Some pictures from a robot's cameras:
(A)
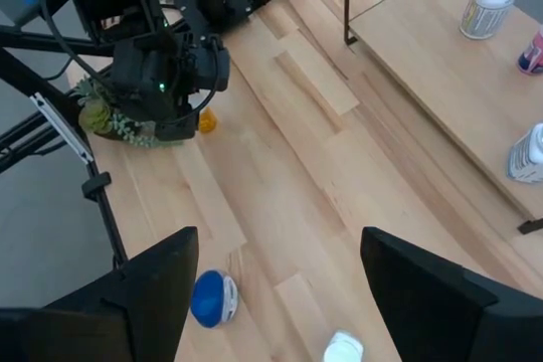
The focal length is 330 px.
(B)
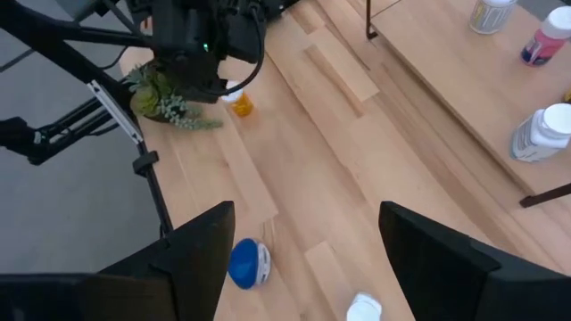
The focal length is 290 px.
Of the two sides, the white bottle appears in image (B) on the right.
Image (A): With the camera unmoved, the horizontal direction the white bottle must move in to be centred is left.
